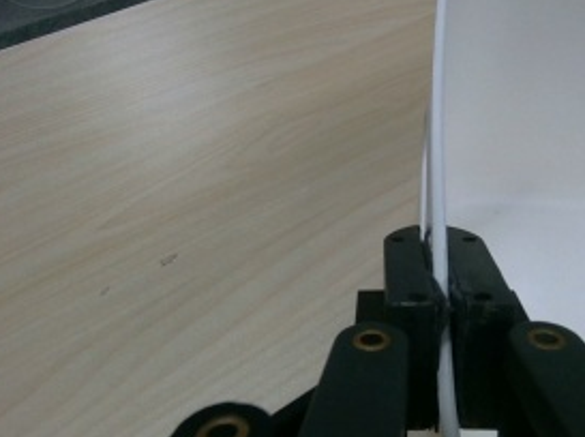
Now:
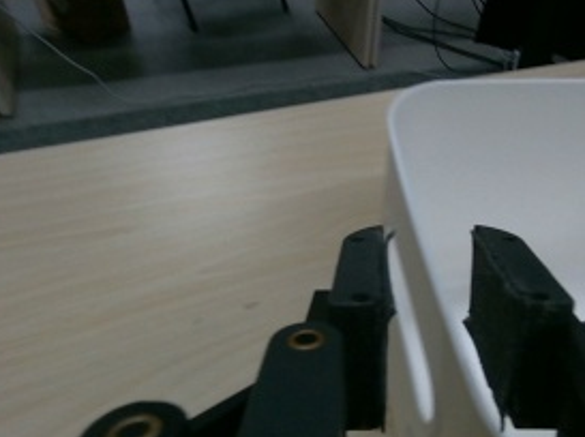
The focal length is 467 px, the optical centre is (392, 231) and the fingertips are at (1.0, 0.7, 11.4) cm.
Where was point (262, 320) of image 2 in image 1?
[184, 276]
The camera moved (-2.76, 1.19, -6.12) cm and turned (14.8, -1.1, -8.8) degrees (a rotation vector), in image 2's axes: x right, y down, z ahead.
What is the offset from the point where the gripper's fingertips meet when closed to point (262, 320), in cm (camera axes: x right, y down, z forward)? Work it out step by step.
Same point in image 1: (184, 276)
Lens distortion: small
Without the rotation = (184, 276) rotated by (-14.8, 1.1, 8.8) degrees = (170, 368)
Disparity in x = 170 - 262 = -92 px
Pixels from centre = 170 - 392 = -222 px
Depth = (focal length * move right - pixels from centre * move ahead) / disparity = (467 * (-2.76) - (-222) * (-6.12)) / (-92) = (-1288.92 - 1358.64) / (-92) = -2647.56 / (-92) = 28.8 cm
Right of the camera = (x - centre x) * depth / focal length = (262 - 392) * 28.8 / 467 = -8.0 cm
Down from the camera = (y - centre y) * depth / focal length = (320 - 231) * 28.8 / 467 = 5.5 cm
Offset = (right, down, depth) - fingertips = (-8.0, 5.5, 28.8) - (1.0, 0.7, 11.4) = (-9.0, 4.8, 17.4) cm
Between the fingers? no
